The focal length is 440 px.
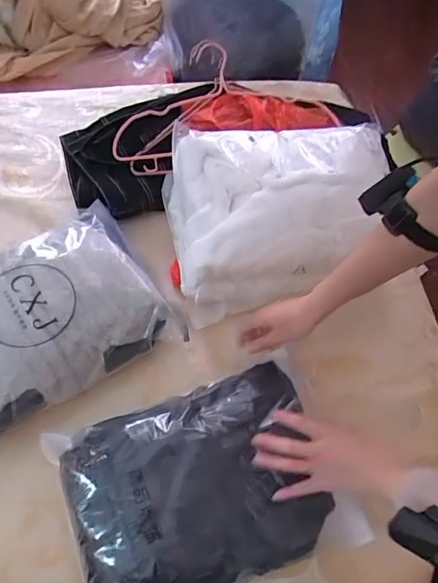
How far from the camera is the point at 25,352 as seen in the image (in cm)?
60.5

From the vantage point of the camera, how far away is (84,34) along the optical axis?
1159 millimetres

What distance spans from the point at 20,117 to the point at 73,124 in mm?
115

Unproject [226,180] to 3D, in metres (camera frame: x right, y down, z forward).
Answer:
(0.012, -0.174, 0.693)

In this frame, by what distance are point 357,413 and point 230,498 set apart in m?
0.268

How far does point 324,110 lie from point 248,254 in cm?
44.7

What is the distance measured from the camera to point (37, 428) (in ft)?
2.134

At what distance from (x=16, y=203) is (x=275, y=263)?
0.515 meters

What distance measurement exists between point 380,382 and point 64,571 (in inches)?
21.51

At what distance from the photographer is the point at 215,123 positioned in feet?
2.678

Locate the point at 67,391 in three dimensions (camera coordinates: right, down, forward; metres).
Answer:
(-0.217, 0.144, 0.637)

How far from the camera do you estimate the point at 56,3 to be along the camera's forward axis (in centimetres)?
110.3

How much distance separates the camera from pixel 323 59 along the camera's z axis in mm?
1217

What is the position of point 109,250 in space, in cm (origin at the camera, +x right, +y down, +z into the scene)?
(-17.3, -6.5, 70.2)

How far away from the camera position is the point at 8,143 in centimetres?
90.8

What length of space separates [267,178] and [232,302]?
0.696 ft

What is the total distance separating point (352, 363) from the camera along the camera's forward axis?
0.751 metres

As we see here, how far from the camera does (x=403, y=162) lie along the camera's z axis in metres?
1.710

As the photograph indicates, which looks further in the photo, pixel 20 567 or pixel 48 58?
pixel 48 58

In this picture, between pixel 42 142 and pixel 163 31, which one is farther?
pixel 163 31

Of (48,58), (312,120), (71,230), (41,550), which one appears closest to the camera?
(41,550)

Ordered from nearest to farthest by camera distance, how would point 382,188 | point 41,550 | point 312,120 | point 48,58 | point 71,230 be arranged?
point 382,188 < point 41,550 < point 71,230 < point 312,120 < point 48,58

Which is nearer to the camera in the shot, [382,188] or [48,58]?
[382,188]
